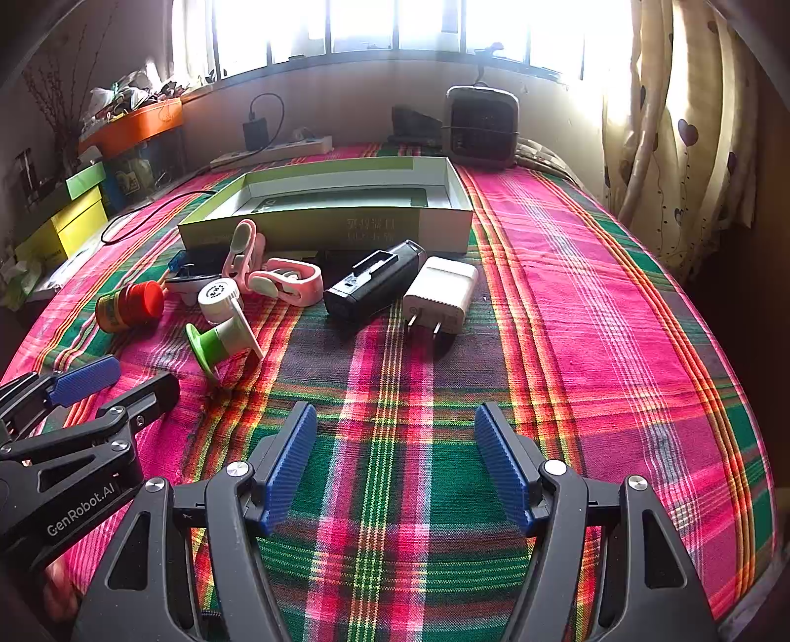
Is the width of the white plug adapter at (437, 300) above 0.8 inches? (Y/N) Y
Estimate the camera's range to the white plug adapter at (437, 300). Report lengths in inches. 5.9 inches
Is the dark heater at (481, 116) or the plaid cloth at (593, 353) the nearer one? The plaid cloth
